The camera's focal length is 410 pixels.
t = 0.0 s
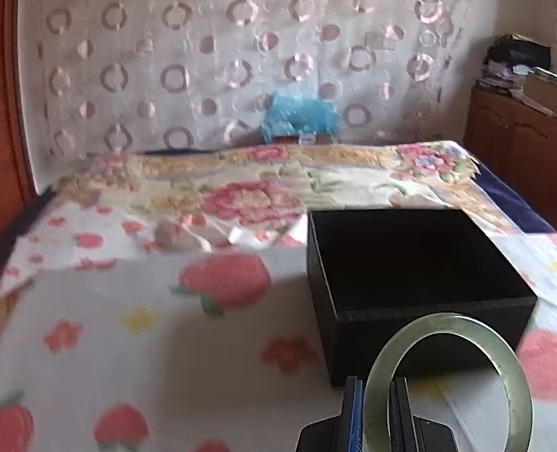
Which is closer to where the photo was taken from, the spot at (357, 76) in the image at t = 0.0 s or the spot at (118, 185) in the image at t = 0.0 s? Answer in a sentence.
The spot at (357, 76) in the image at t = 0.0 s and the spot at (118, 185) in the image at t = 0.0 s differ in depth, and the closer of them is the spot at (118, 185) in the image at t = 0.0 s.
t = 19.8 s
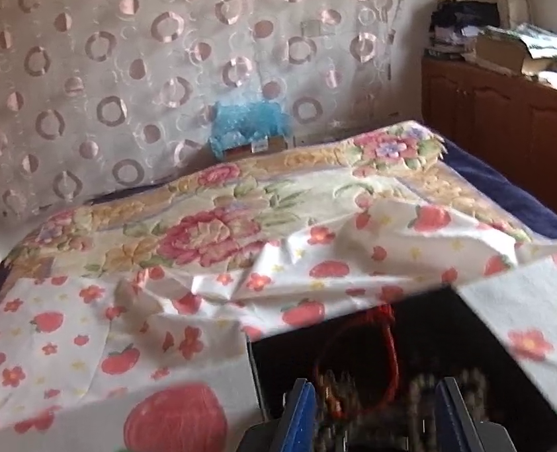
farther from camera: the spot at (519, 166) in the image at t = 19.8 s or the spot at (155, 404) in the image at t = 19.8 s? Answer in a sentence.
Seen from the camera, of the spot at (519, 166) in the image at t = 19.8 s and the spot at (155, 404) in the image at t = 19.8 s the further one is the spot at (519, 166) in the image at t = 19.8 s.
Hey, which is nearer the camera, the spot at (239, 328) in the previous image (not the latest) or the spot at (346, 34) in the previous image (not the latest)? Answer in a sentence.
In the comparison between the spot at (239, 328) in the previous image (not the latest) and the spot at (346, 34) in the previous image (not the latest), the closer to the camera is the spot at (239, 328) in the previous image (not the latest).
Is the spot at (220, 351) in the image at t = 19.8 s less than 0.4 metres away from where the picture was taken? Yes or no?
no
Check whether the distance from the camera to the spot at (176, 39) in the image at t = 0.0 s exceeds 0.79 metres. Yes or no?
yes
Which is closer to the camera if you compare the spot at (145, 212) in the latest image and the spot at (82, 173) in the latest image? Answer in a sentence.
Measured from the camera, the closer of the spot at (145, 212) in the latest image and the spot at (82, 173) in the latest image is the spot at (145, 212) in the latest image.
